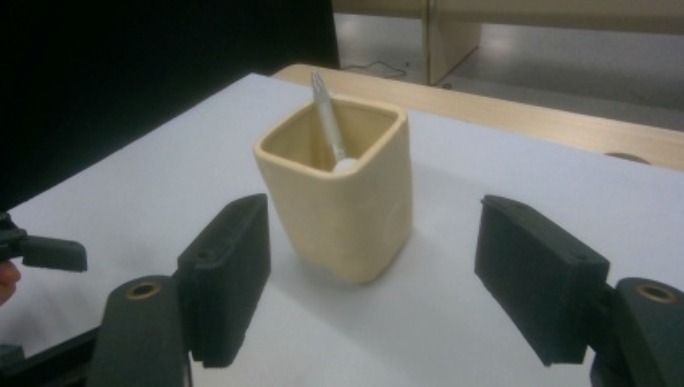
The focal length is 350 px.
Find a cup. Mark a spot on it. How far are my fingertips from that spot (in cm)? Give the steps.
Where the fingertips would meet: pixel (368, 220), depth ≈ 11.2 cm
Cup: pixel (339, 194), depth ≈ 19.8 cm
Ahead = object depth − fingertip depth = 19.8 − 11.2 = 8.6 cm
Right of the fingertips ≈ -1.0 cm
Down from the fingertips ≈ -0.8 cm
Total distance = √(ahead² + right² + down²) = √(8.6² + (-1.0)² + (-0.8)²) = 8.7 cm
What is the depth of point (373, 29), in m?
2.521
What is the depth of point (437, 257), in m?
0.273
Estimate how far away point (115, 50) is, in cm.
69.5
